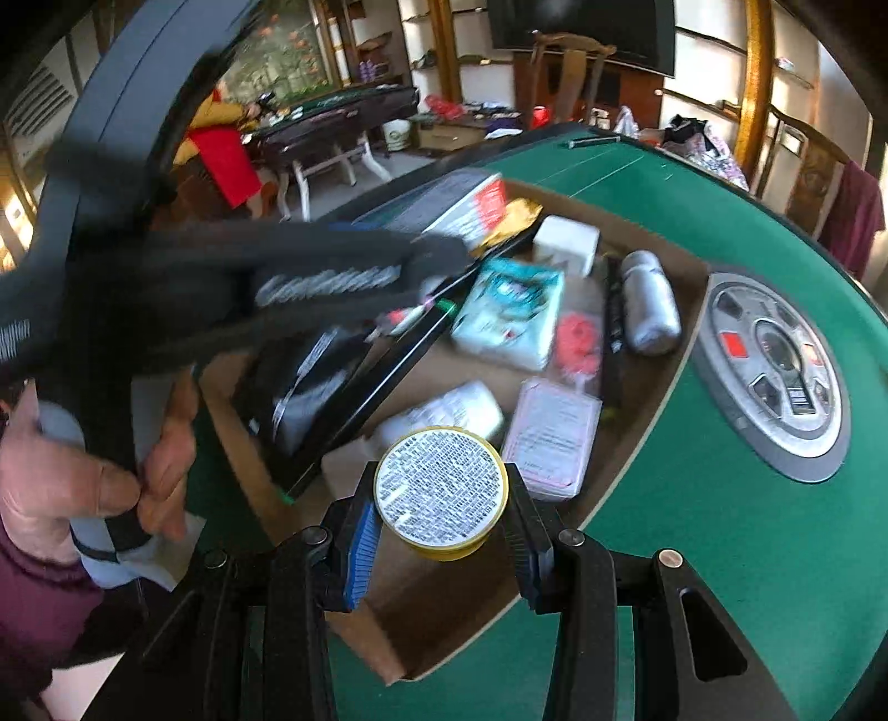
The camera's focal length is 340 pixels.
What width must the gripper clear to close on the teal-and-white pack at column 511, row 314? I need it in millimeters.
53 mm
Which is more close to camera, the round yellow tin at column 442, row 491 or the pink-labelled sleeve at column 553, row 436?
the round yellow tin
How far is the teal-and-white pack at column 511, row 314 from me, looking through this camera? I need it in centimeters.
18.3 cm
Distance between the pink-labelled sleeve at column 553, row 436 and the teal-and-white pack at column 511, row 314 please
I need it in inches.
3.2 in
